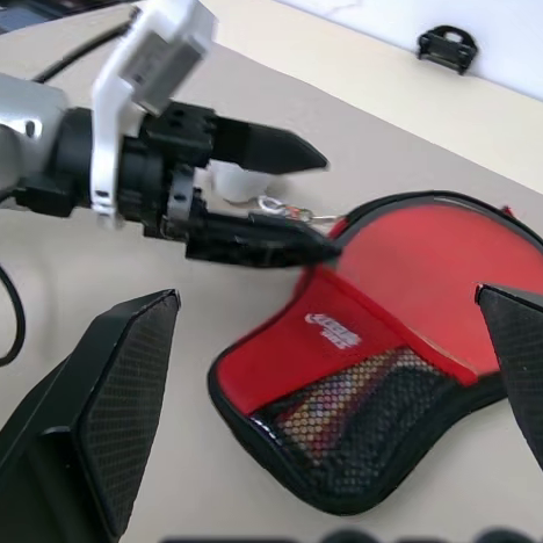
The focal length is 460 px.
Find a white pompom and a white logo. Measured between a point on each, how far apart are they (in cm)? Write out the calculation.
White pompom: at (238, 181), depth ≈ 38.3 cm
White logo: at (337, 330), depth ≈ 28.9 cm
Gap in the image plane ≈ 13.1 cm
Depth gap = 38.3 - 28.9 = 9.4 cm
Total distance = sqrt(gap in the image plane^2 + depth gap^2) = sqrt(13.1^2 + 9.4^2) = 16.1 cm
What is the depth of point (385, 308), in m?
0.31
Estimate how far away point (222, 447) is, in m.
0.26
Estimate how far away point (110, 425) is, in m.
0.07
